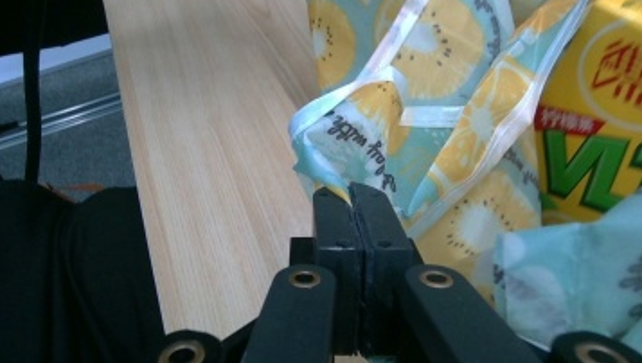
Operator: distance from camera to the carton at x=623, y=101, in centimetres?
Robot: Maybe 12.2 cm.
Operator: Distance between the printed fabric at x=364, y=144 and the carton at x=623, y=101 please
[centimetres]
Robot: Estimated: 8.4 cm.
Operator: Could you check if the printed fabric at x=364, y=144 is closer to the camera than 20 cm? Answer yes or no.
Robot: Yes
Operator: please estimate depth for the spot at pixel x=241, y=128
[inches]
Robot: 9.6 in or so.
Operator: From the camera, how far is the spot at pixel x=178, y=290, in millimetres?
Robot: That's 182 mm.
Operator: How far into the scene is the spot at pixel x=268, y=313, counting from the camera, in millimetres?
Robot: Roughly 60 mm from the viewpoint.
